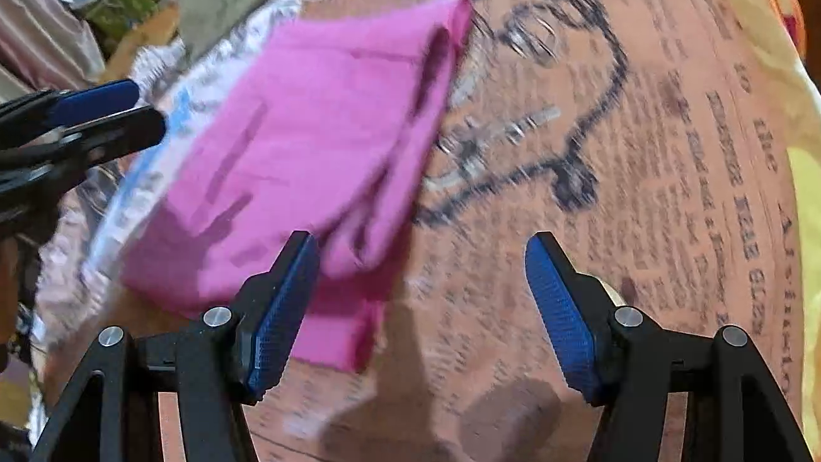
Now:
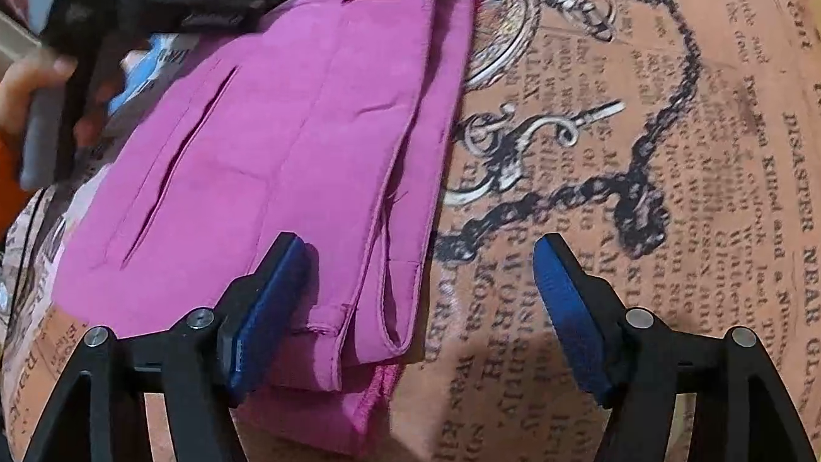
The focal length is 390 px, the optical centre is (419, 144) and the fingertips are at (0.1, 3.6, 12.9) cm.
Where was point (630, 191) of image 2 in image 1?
[564, 168]
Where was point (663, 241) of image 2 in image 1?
[595, 202]
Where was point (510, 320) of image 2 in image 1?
[482, 264]
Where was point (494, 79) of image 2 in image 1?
[461, 103]
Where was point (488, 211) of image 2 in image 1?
[461, 192]
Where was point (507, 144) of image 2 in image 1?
[472, 147]
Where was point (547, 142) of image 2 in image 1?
[501, 143]
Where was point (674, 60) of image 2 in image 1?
[603, 69]
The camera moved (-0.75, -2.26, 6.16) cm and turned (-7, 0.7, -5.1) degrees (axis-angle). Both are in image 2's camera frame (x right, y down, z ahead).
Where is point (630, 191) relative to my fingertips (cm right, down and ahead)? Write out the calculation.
Same point in image 1: (564, 168)
Lens distortion: too large to triangulate
Depth ≈ 13.4 cm
Right of the camera ≈ 8.2 cm
Down from the camera ≈ 1.8 cm
Offset = (right, down, depth) - fingertips = (8.2, 1.8, 13.4) - (0.1, 3.6, 12.9) = (8.1, -1.8, 0.5) cm
Between the fingers? no
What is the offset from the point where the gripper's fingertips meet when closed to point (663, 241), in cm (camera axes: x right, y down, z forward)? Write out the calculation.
Same point in image 1: (595, 202)
Lens distortion: too large to triangulate
Depth ≈ 12.2 cm
Right of the camera ≈ 9.2 cm
Down from the camera ≈ 3.6 cm
Offset = (right, down, depth) - fingertips = (9.2, 3.6, 12.2) - (0.1, 3.6, 12.9) = (9.1, 0.0, -0.7) cm
Between the fingers? no
